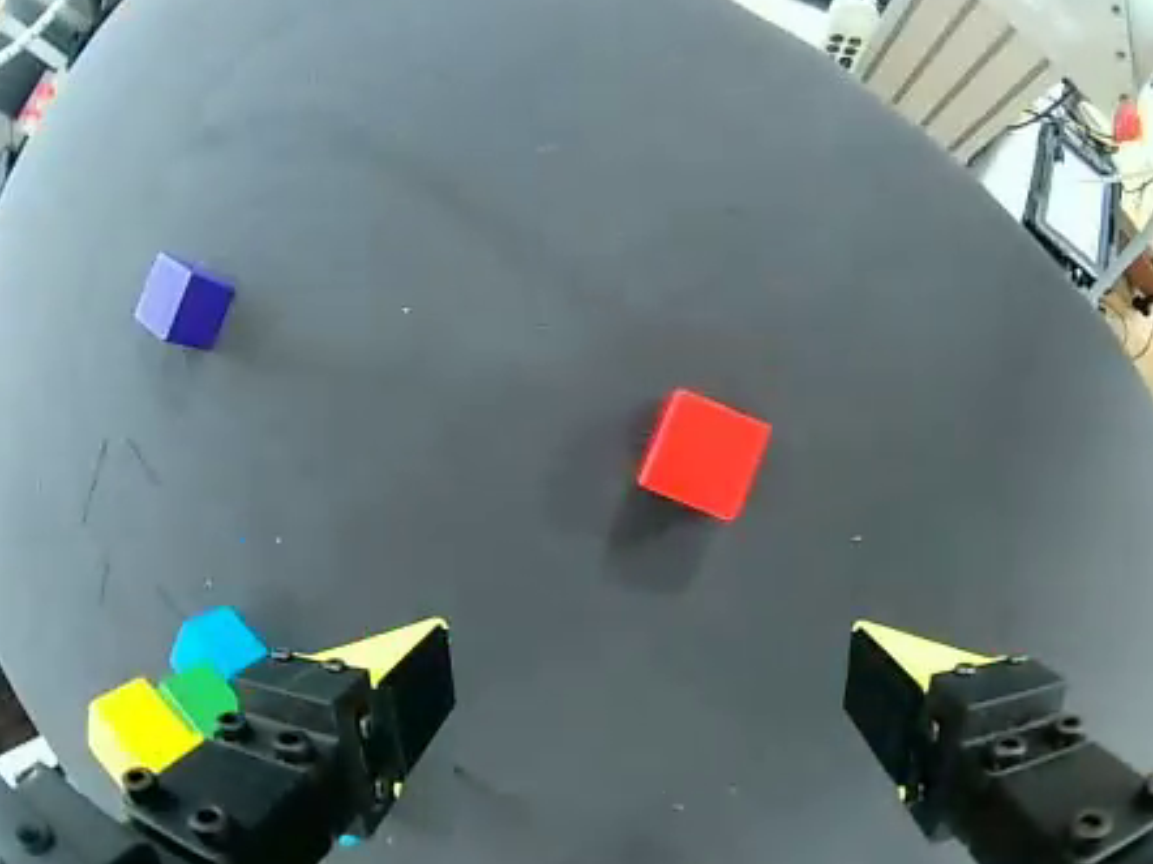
Question: If the loose red cube located at (703,450) were picked up and set down at the purple cube located at (181,301), which way would it have moved across the image: left or right?
Answer: left

Question: Is the width of the loose red cube located at (703,450) larger than 0.01 m? (Y/N)
Answer: Y

Question: The loose red cube located at (703,450) remains still. In the picture, must the purple cube located at (181,301) travel down or up to get to it?
Answer: down

